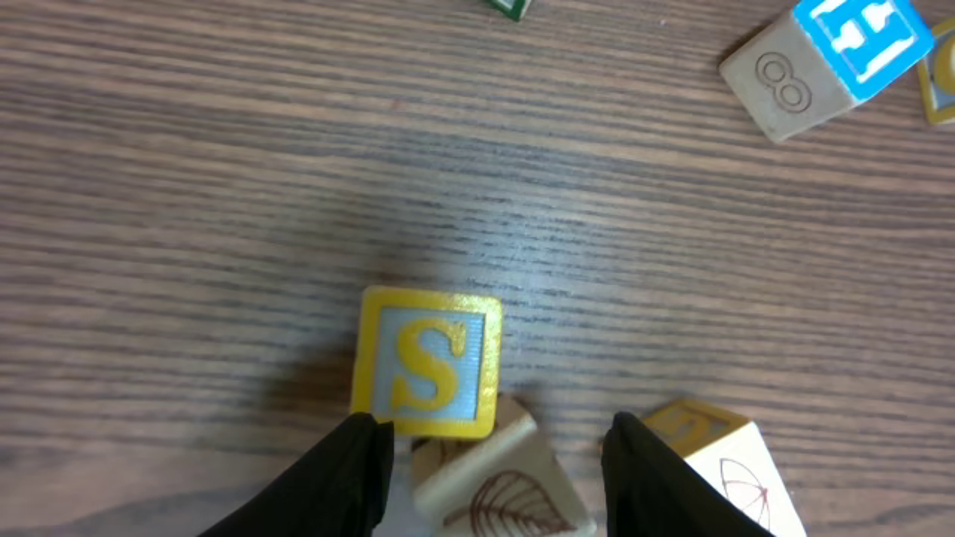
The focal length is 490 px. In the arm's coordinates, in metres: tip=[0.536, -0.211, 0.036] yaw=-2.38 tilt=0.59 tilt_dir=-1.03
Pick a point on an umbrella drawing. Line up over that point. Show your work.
Umbrella drawing: at (719, 466)
Going straight down, the gripper lands at: (472, 436)
Gap right in the picture ≈ 0.056 m
Gap up in the picture ≈ -0.008 m
Picture right, in the arm's axes = (cos(yaw), sin(yaw)) = (cos(-2.38), sin(-2.38)) = (-0.724, -0.690)
Picture up, in the arm's axes = (-sin(yaw), cos(yaw)) = (0.690, -0.724)
Move = gap right × picture right + gap up × picture up = 0.056 × (-0.724, -0.690) + (-0.008) × (0.690, -0.724) = (-0.046, -0.033) m
Target = tip + move = (0.536, -0.211) + (-0.046, -0.033) = (0.490, -0.244) m
Length of the move = √((-0.046)² + (-0.033)²) = 0.057 m
Lined up already (within 0.02 m)? 0.057 ≥ 0.02, so no
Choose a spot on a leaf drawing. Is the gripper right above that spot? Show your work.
Leaf drawing: at (496, 491)
Going straight down, the gripper lands at: (472, 436)
Gap right in the picture ≈ 0.005 m
Gap up in the picture ≈ -0.012 m
Picture right, in the arm's axes = (cos(yaw), sin(yaw)) = (cos(-2.38), sin(-2.38)) = (-0.724, -0.690)
Picture up, in the arm's axes = (-sin(yaw), cos(yaw)) = (0.690, -0.724)
Move = gap right × picture right + gap up × picture up = 0.005 × (-0.724, -0.690) + (-0.012) × (0.690, -0.724) = (-0.012, 0.005) m
Target = tip + move = (0.536, -0.211) + (-0.012, 0.005) = (0.524, -0.206) m
Length of the move = √((-0.012)² + 0.005²) = 0.013 m
Lined up (within 0.02 m)? 0.013 < 0.02, so yes
